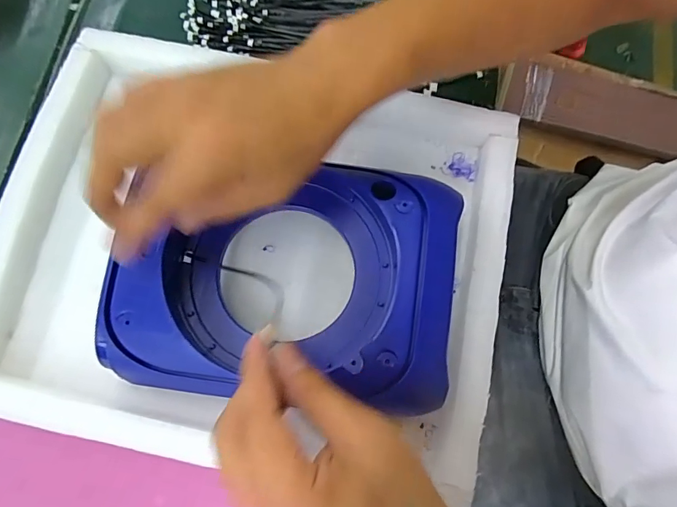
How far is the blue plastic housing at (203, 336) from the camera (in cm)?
29.0
